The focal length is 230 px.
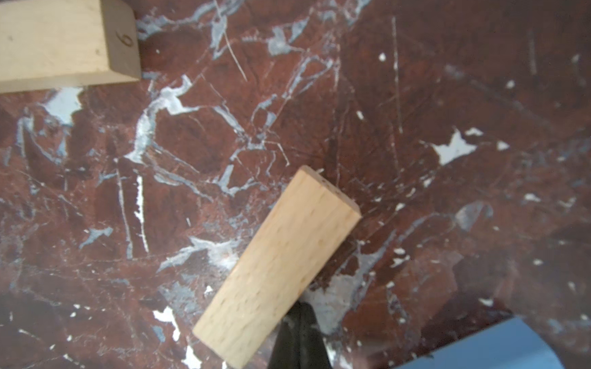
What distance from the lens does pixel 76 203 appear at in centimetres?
10.8

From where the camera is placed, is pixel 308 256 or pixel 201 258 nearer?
pixel 308 256

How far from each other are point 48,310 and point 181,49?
0.480ft

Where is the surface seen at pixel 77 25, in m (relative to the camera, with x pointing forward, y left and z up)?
(0.077, 0.073, 0.050)

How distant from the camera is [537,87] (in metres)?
0.07

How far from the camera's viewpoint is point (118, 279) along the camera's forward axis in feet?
0.36

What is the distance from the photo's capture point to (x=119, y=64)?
0.08 m

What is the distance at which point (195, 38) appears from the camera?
0.09 meters

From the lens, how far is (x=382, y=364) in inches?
3.75

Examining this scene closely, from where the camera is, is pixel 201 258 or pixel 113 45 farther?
pixel 201 258

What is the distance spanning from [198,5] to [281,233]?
0.274 ft

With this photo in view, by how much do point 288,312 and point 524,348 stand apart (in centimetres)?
7.7

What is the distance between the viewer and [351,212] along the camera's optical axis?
0.07m

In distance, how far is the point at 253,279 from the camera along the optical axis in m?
0.08

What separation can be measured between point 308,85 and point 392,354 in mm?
105

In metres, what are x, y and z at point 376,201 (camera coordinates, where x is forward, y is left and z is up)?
(0.085, -0.030, -0.006)

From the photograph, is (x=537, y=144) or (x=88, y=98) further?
(x=88, y=98)

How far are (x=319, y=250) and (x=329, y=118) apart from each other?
44mm

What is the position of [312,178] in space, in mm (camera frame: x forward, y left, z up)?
(73, -5, 2)

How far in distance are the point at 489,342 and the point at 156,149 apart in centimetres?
14.3

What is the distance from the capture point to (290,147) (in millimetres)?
87
